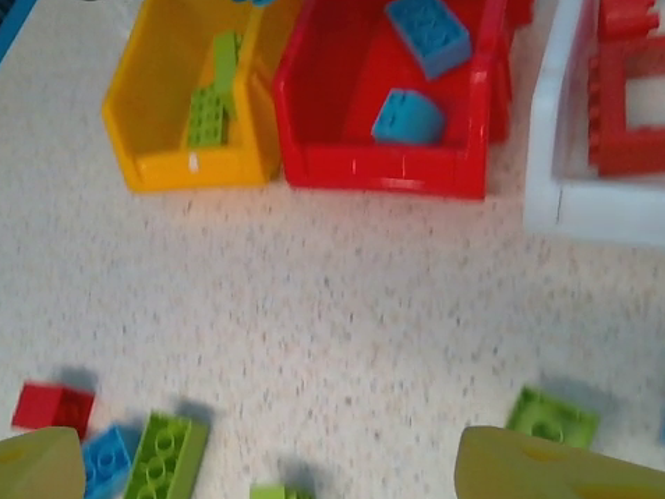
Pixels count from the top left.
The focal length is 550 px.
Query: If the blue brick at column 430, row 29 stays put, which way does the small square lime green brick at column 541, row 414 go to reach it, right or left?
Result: left
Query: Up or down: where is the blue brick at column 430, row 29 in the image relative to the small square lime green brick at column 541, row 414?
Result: up
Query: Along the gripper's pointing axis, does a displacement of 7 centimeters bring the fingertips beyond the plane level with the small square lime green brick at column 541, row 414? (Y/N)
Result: N
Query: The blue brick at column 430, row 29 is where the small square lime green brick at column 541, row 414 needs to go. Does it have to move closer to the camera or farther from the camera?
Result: farther
